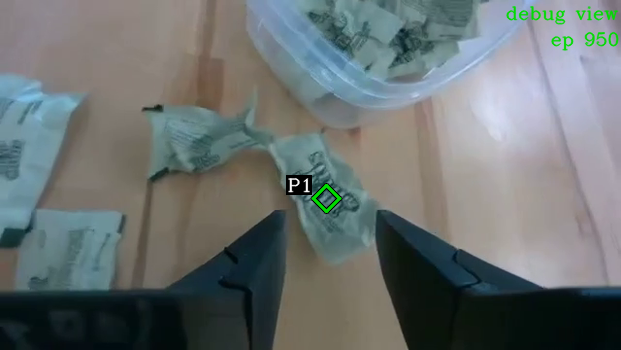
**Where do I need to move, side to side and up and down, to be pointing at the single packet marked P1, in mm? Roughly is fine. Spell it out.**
Left by three millimetres, up by two millimetres.

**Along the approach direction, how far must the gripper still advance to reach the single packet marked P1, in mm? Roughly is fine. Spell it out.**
Twenty millimetres.

